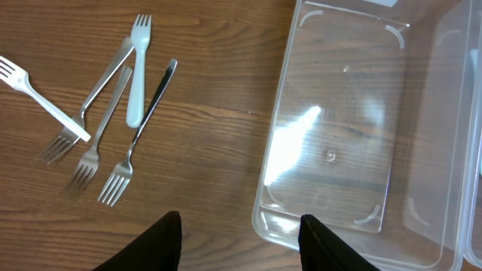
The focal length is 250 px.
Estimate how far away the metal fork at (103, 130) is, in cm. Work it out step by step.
Physical span ≈ 17.2 cm
Endpoints: (74, 193), (131, 72)
Apparent span = √((131 - 74)² + (193 - 72)²) = 134 px
Depth = focal length · physical span / apparent span = 250 · 17.2 / 134 = 32.1 cm
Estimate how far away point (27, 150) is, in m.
0.31
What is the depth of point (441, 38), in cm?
29.4
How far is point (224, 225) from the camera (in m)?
0.30
